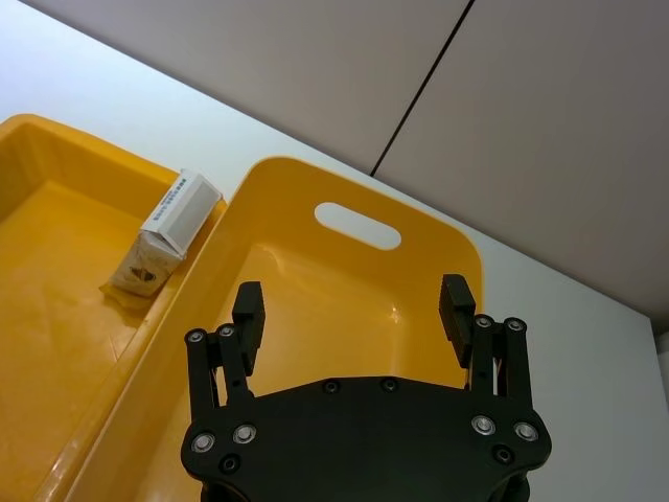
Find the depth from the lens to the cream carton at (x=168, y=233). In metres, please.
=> 0.256
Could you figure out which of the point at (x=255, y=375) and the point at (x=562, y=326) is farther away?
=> point at (x=562, y=326)
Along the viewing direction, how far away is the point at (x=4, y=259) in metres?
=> 0.310
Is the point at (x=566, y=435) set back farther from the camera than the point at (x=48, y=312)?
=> Yes.
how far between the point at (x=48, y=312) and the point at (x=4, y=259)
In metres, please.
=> 0.055
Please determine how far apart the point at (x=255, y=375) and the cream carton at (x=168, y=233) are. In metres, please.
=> 0.141
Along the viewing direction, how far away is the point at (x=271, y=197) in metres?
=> 0.340
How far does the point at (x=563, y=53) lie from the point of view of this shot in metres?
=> 0.329
